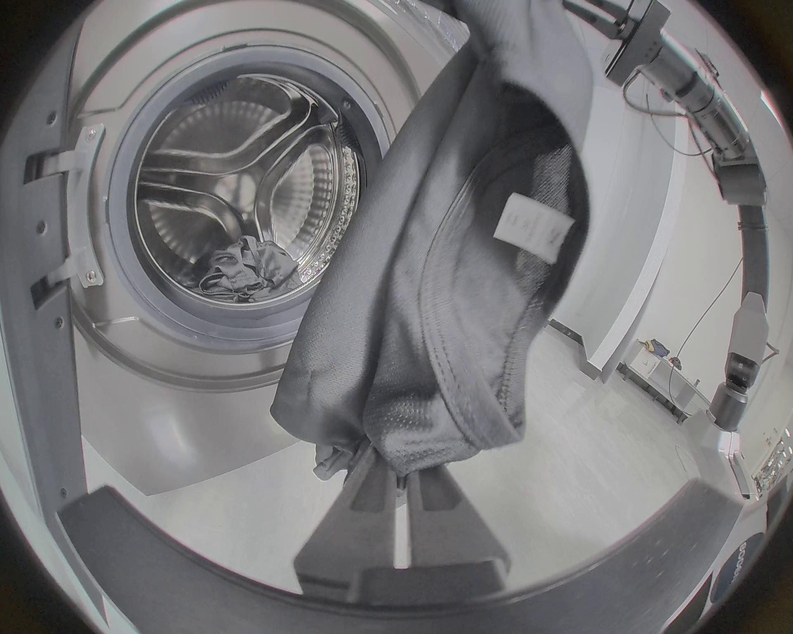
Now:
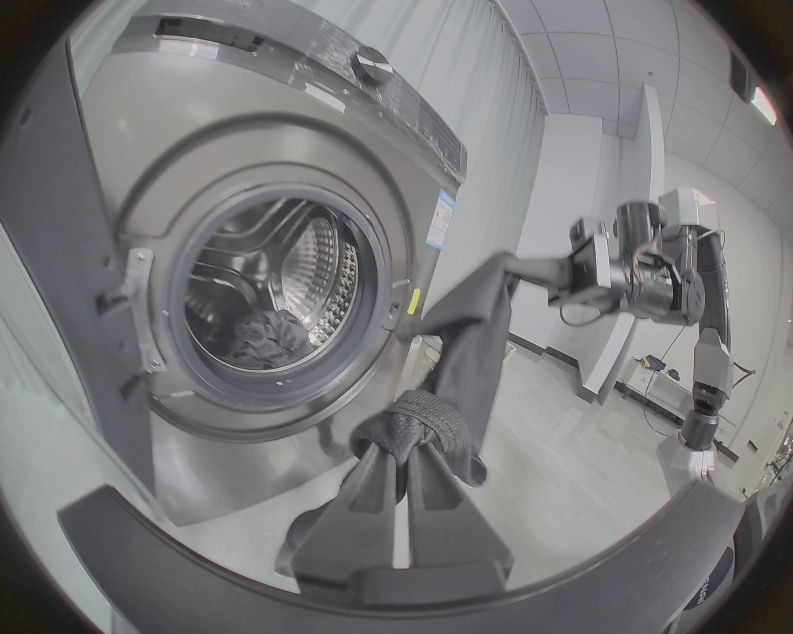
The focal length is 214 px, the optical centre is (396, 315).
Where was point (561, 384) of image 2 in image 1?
[565, 358]
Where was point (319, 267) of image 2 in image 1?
[317, 197]
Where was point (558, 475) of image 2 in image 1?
[563, 450]
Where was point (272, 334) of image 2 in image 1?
[251, 260]
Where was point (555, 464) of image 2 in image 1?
[560, 437]
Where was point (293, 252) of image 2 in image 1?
[286, 179]
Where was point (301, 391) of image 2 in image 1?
[279, 327]
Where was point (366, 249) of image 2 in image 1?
[371, 147]
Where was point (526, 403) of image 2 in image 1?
[532, 372]
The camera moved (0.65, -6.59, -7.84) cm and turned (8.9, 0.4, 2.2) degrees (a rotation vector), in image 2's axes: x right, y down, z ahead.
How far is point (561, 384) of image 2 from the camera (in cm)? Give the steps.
Match in image 1: (565, 358)
Lens distortion: too large to triangulate
Depth ≈ 145.5 cm
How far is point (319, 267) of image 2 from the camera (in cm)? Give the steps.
Match in image 1: (317, 197)
Lens distortion: too large to triangulate
Depth ≈ 56.8 cm
